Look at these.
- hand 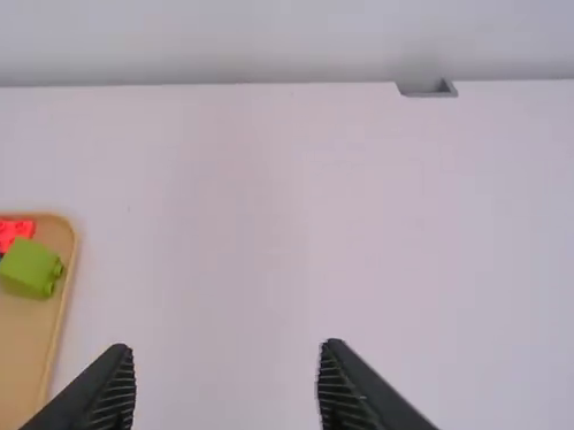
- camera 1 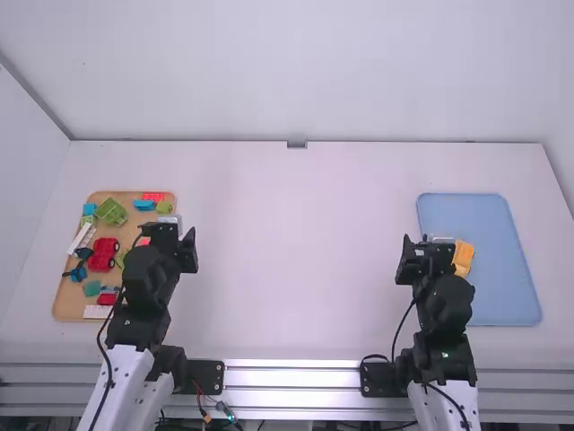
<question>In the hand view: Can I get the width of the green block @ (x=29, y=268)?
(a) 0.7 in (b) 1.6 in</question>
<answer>(b)</answer>
